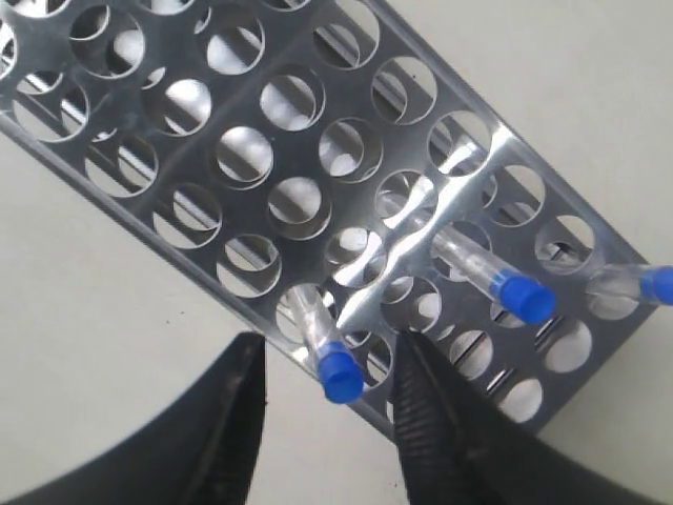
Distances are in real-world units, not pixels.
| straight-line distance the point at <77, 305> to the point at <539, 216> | 213 millimeters. |
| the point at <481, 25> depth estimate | 258 millimeters. |
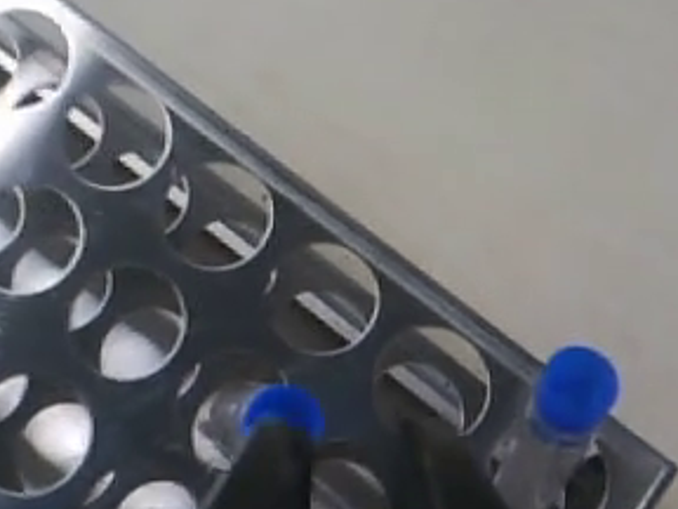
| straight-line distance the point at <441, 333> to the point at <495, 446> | 23 millimeters. |
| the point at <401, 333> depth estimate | 217 millimeters. |
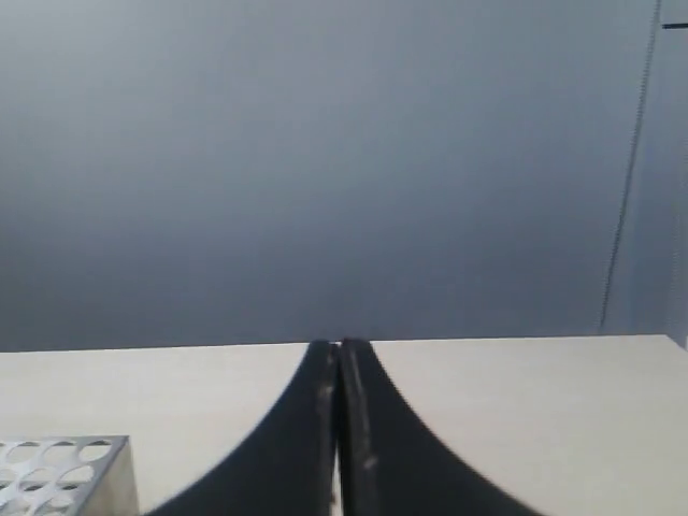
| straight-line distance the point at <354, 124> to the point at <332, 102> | 52 millimeters. |
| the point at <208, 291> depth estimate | 991 millimeters. |
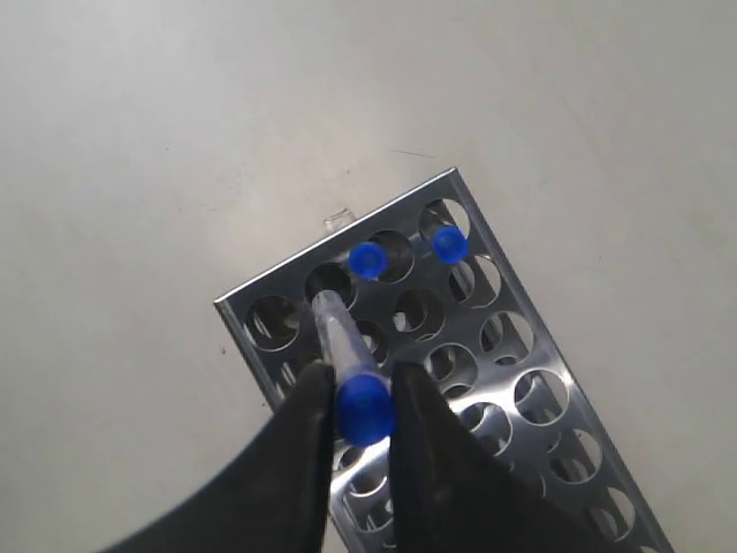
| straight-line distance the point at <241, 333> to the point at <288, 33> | 178 millimeters. |
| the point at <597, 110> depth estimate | 323 millimeters. |
